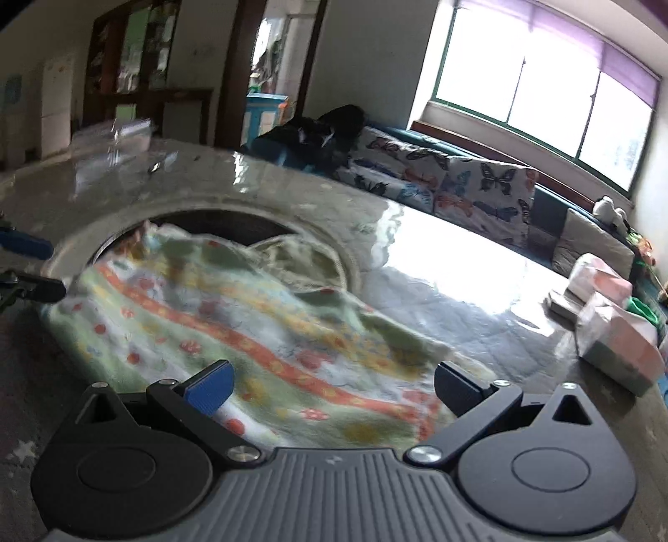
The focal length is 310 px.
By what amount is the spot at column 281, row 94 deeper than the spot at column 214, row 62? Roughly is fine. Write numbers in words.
one hundred sixty-four centimetres

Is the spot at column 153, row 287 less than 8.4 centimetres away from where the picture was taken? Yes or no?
no

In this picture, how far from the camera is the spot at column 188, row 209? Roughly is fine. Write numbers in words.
thirty-five centimetres

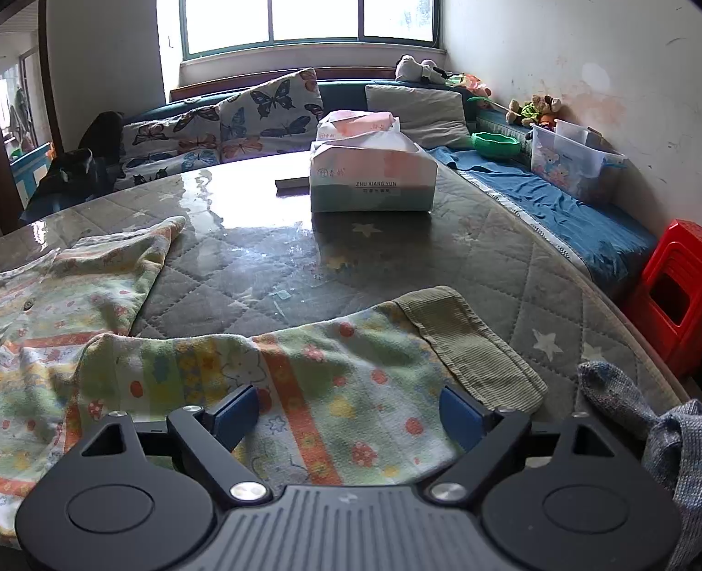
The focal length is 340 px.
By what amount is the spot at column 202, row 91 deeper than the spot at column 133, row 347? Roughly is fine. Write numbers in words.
one hundred sixty-eight centimetres

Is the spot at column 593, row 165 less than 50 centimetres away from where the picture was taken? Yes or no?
no

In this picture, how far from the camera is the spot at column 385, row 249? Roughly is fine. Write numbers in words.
twenty-eight centimetres

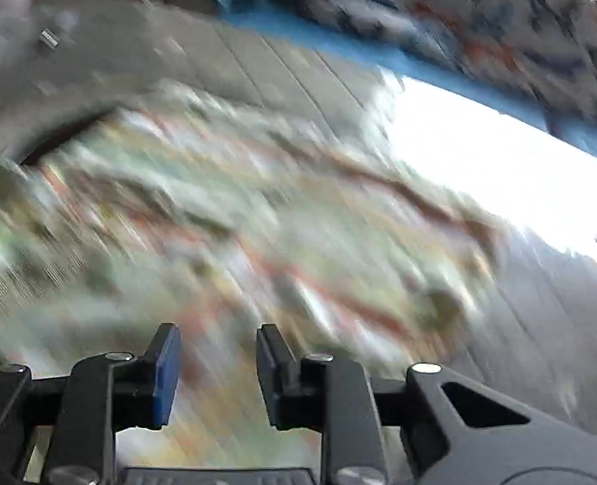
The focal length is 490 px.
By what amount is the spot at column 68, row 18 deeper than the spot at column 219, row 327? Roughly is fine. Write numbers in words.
thirty-two centimetres

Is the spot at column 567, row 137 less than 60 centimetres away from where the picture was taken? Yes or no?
no

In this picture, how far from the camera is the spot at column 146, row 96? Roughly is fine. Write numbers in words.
forty-four centimetres

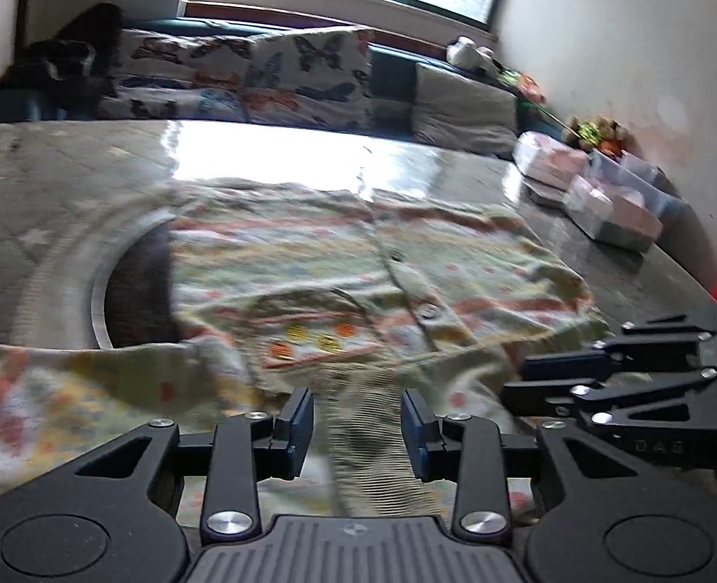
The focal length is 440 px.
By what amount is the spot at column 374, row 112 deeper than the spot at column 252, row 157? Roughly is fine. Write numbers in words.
one hundred fifty-one centimetres

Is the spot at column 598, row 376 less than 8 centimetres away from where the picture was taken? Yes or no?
no

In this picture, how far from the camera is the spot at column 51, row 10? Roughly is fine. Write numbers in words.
one hundred twenty-eight centimetres

